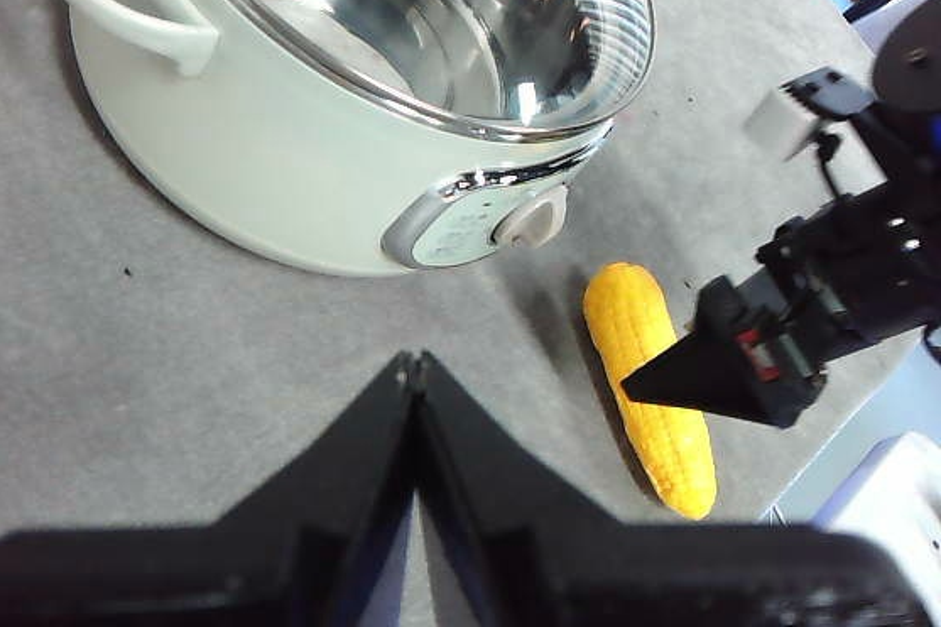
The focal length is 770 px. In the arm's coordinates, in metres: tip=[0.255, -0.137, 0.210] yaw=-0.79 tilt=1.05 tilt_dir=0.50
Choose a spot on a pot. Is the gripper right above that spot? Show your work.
Pot: at (282, 137)
Going straight down, the gripper lands at: (172, 591)
Error right in the image ≈ -0.006 m, ignoring height (the point only appears right of the landing spot because of the viewpoint)
Error up in the image ≈ 0.129 m
Image right, in the arm's axes = (cos(yaw), sin(yaw)) = (cos(-0.79), sin(-0.79)) = (0.704, -0.710)
Image up, in the arm's axes = (-sin(yaw), cos(yaw)) = (0.710, 0.704)
Move = error right × image right + error up × image up = -0.006 × (0.704, -0.710) + 0.129 × (0.710, 0.704) = (0.087, 0.095) m
New position = tip + move = (0.255, -0.137) + (0.087, 0.095) = (0.342, -0.042) m
Distance to move = √(0.087² + 0.095²) = 0.129 m
Lined up (within 0.02 m)? 0.129 ≥ 0.02, so no
